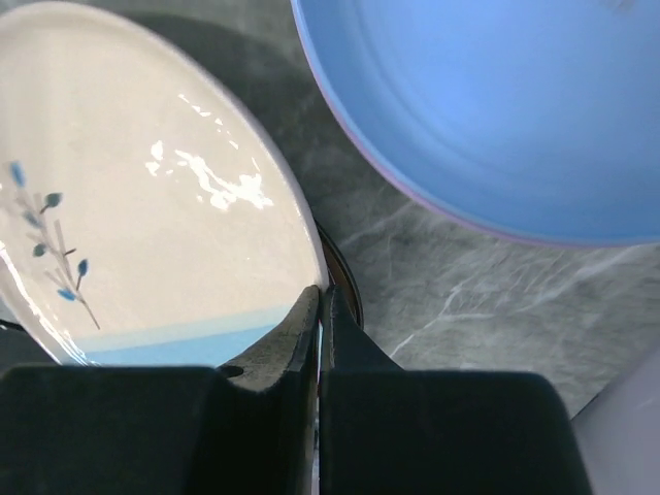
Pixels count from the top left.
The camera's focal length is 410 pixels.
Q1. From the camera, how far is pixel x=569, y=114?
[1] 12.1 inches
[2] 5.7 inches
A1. [2] 5.7 inches

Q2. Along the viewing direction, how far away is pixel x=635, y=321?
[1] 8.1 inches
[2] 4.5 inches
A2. [1] 8.1 inches

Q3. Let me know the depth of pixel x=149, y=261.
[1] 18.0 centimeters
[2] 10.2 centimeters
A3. [1] 18.0 centimeters

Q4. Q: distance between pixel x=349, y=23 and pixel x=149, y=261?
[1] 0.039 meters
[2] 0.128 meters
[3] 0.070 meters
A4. [2] 0.128 meters

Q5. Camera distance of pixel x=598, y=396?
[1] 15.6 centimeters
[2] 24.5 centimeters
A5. [2] 24.5 centimeters

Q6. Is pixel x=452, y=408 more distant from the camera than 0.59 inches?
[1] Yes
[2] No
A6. [1] Yes

